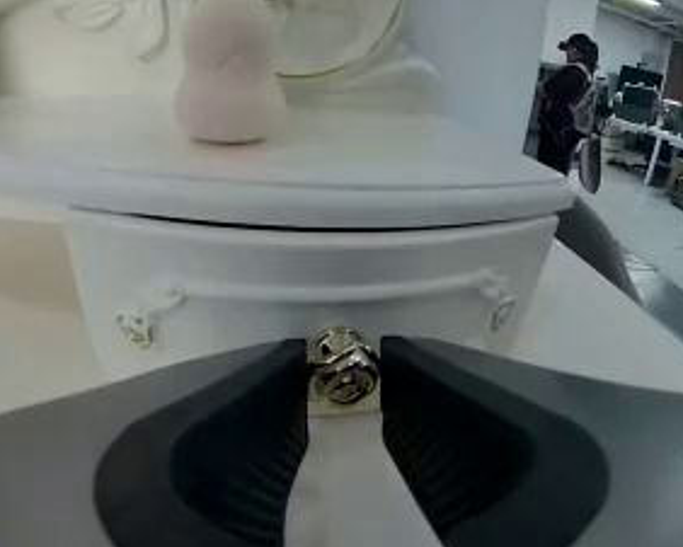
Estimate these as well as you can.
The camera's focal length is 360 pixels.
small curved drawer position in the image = [296, 277]
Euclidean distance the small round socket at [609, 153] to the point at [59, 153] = can't see any small round socket
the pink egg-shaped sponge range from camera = 10 cm
